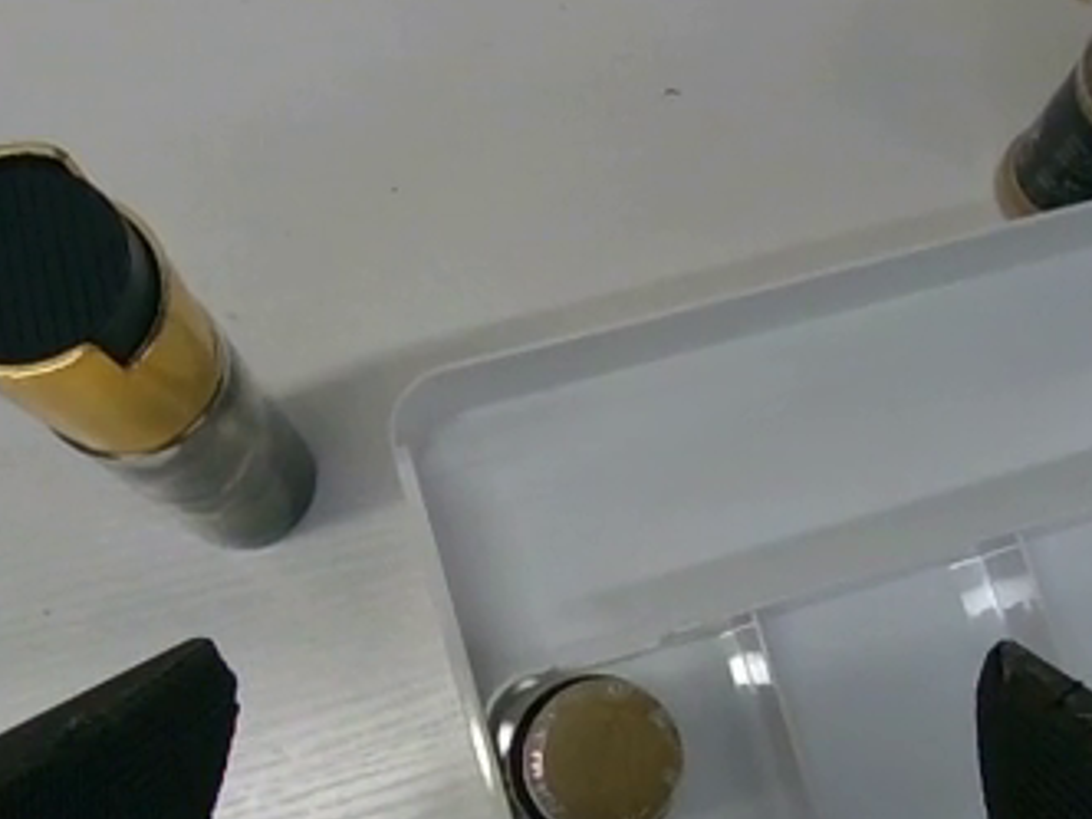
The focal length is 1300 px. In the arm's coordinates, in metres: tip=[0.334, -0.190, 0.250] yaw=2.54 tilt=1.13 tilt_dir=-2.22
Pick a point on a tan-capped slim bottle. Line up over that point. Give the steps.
Tan-capped slim bottle: at (590, 754)
Where the gripper would land: (571, 722)
Error right in the picture ~ 0.003 m
Error up in the picture ~ -0.006 m
Picture right, in the arm's axes = (cos(yaw), sin(yaw)) = (cos(2.54), sin(2.54)) = (-0.824, 0.566)
Picture up, in the arm's axes = (-sin(yaw), cos(yaw)) = (-0.566, -0.824)
Move = error right * picture right + error up * picture up = 0.003 * (-0.824, 0.566) + (-0.006) * (-0.566, -0.824) = (0.001, 0.007) m
Goal = tip + move = (0.334, -0.190) + (0.001, 0.007) = (0.335, -0.183) m
Length of the move = sqrt(0.001**2 + 0.007**2) = 0.007 m
Lined up already (within 0.02 m)? 0.007 < 0.02, so yes
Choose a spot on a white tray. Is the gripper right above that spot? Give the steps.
White tray: at (912, 419)
Where the gripper would land: (571, 722)
Error right in the picture ~ 0.110 m
Error up in the picture ~ 0.108 m
Picture right, in the arm's axes = (cos(yaw), sin(yaw)) = (cos(2.54), sin(2.54)) = (-0.824, 0.566)
Picture up, in the arm's axes = (-sin(yaw), cos(yaw)) = (-0.566, -0.824)
Move = error right * picture right + error up * picture up = 0.110 * (-0.824, 0.566) + 0.108 * (-0.566, -0.824) = (-0.152, -0.027) m
Goal = tip + move = (0.334, -0.190) + (-0.152, -0.027) = (0.182, -0.217) m
Length of the move = sqrt((-0.152)**2 + (-0.027)**2) = 0.154 m
Lined up (within 0.02 m)? 0.154 >= 0.02, so no
